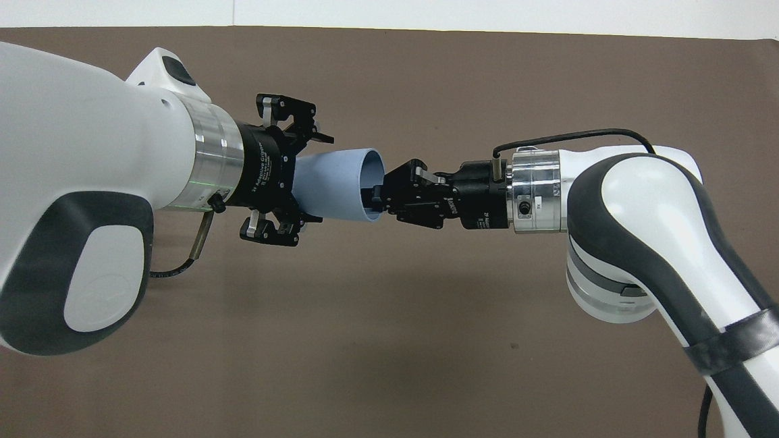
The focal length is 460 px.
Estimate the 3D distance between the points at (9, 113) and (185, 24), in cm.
80.3
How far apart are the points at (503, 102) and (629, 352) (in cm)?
52.1
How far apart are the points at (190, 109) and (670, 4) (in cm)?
93.7
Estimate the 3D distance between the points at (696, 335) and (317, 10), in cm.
87.4
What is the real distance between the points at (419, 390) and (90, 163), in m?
0.675
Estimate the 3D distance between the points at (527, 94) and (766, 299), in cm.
66.6
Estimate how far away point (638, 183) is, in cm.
32.8
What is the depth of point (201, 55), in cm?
88.0
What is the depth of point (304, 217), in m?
0.498
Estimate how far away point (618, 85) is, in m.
0.883
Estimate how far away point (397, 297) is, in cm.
84.5
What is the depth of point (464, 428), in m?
0.820
